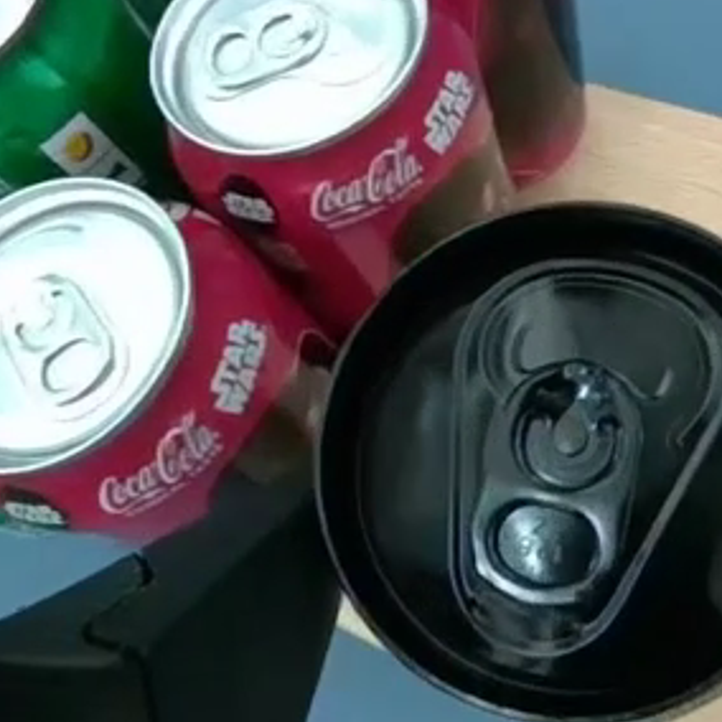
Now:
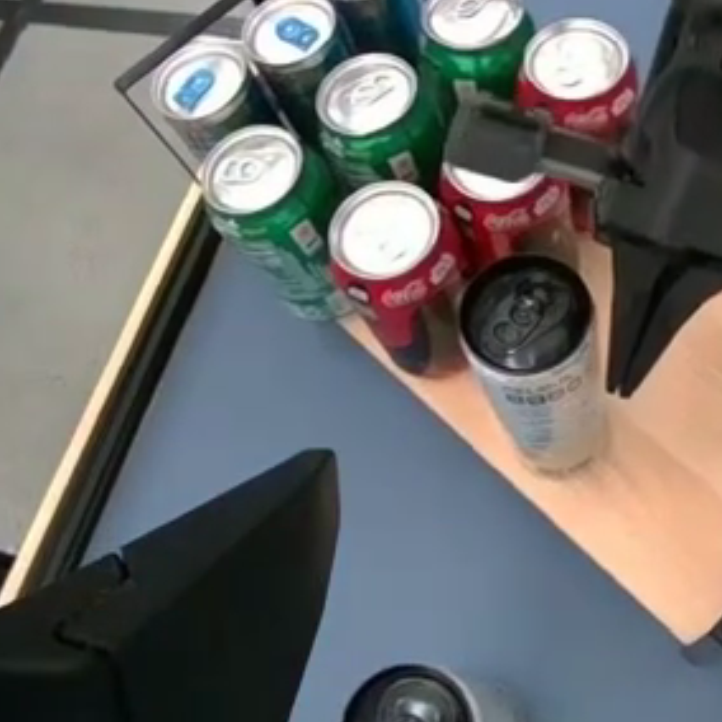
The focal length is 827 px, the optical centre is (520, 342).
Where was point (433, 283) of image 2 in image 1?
[230, 413]
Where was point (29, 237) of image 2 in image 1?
out of view
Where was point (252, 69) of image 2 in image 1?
out of view
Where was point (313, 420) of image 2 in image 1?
hidden
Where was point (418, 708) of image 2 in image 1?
out of view
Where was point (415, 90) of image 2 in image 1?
out of view
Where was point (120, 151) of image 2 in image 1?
out of view
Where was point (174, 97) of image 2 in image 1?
out of view
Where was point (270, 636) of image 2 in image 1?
on the gripper
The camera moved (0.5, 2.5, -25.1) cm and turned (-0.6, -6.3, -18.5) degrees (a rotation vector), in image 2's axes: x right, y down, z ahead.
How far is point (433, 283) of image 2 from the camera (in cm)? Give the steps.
In image 1: (230, 413)
Lens distortion: small
Corrected for the turn = (230, 413) rotated by (0.6, 6.3, 18.5) degrees = (321, 324)
Shift in x = 321 - 433 = -112 px
Pixels from centre = 321 - 520 = -199 px
Depth = (focal length * move right - pixels from centre * move ahead) / shift = (827 * 0.5 - (-199) * (-25.1)) / (-112) = (413.5 - 4994.9) / (-112) = -4581.4 / (-112) = 40.9 cm
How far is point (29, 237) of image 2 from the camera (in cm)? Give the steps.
In image 1: out of view, so can't triangulate
Depth ~ 155.2 cm
